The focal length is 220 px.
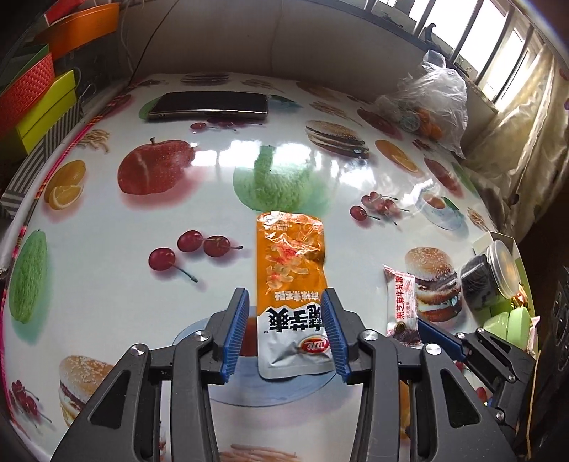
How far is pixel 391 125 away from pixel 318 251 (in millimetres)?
367

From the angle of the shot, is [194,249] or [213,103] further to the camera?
[213,103]

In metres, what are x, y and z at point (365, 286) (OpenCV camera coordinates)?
(0.066, 0.038, 0.163)

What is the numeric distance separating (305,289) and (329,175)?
132 mm

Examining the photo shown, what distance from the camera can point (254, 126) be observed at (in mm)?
241

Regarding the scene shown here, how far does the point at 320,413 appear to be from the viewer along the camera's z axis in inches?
4.24

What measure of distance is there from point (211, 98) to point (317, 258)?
0.26 m

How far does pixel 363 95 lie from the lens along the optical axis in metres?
0.42

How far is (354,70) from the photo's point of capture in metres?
0.37

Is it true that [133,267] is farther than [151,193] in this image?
No

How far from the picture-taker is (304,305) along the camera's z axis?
136mm

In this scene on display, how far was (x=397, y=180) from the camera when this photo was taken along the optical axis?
0.25 metres

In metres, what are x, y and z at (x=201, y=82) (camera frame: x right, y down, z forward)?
(-0.145, -0.278, 0.297)

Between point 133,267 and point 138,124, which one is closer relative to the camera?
point 133,267

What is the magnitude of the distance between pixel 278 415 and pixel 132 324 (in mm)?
110

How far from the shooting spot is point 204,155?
0.651ft

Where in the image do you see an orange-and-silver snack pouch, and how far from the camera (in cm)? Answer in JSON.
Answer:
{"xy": [291, 280], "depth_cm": 14.3}

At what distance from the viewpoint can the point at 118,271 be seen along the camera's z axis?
125 millimetres
